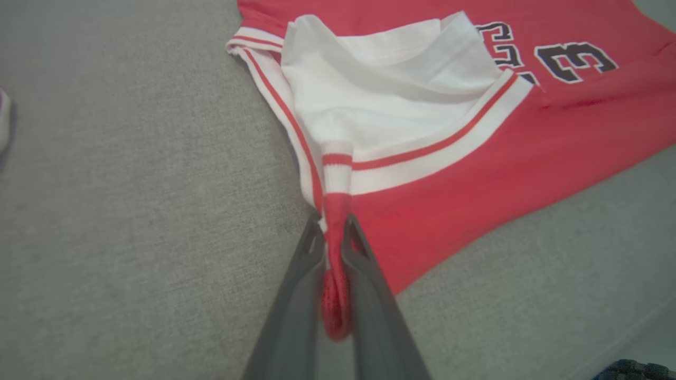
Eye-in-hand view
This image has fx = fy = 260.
- depth from camera for point [501, 148]
A: 143 millimetres
B: 255 millimetres
- A
- Tell me the distance from the viewpoint to point [276, 36].
A: 86 millimetres
B: 120 millimetres
C: 237 millimetres
D: 169 millimetres
- D
- State how much farther from the camera point [625, 163] is than point [226, 189].
A: 14 millimetres
B: 52 millimetres
C: 27 millimetres
D: 99 millimetres
- C
- Looking at this photo, what's the depth of point [597, 355]?
A: 114 millimetres
B: 225 millimetres
- A
- Quick check: how far is point [597, 355] from point [422, 110]?
A: 80 millimetres
B: 150 millimetres
- B
- Find the distance between point [422, 110] and the camera.
A: 149 millimetres
B: 464 millimetres
C: 218 millimetres
D: 318 millimetres
- A
